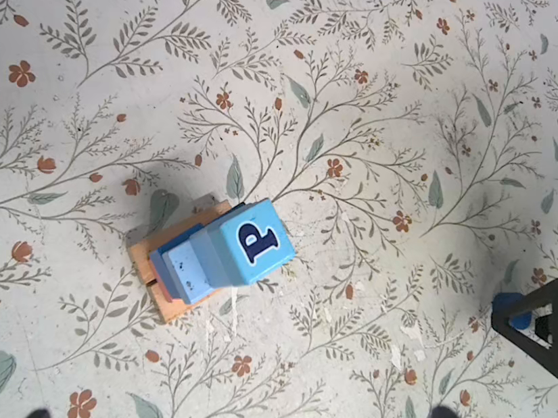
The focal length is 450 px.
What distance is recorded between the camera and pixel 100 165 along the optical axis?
0.30 metres

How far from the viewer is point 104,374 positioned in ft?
0.92

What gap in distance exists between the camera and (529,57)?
52.8cm

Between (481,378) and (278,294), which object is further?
(481,378)

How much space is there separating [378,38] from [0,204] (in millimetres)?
346

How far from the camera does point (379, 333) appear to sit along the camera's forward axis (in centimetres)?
37.8

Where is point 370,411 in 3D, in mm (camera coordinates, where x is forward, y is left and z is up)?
(362, -66, -141)

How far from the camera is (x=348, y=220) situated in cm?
38.3

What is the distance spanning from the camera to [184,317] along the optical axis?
31.0cm

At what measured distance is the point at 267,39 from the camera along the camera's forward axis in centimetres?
37.7

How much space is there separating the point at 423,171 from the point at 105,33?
0.29 metres

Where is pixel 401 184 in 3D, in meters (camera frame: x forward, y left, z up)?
(0.414, -0.106, 0.022)

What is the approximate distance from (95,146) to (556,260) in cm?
44.7

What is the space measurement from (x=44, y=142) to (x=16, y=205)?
0.04 metres

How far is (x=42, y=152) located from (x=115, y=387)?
0.15m

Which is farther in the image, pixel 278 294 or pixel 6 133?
pixel 278 294

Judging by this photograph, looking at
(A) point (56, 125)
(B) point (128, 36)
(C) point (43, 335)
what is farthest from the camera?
(B) point (128, 36)

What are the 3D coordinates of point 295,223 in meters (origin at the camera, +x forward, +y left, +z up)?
(0.360, -0.012, -0.010)

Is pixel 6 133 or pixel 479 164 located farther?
pixel 479 164

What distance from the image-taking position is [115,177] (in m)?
0.30

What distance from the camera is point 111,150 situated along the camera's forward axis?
304mm

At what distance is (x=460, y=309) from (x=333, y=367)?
136 millimetres

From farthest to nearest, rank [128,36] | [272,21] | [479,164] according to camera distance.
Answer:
[479,164] → [272,21] → [128,36]
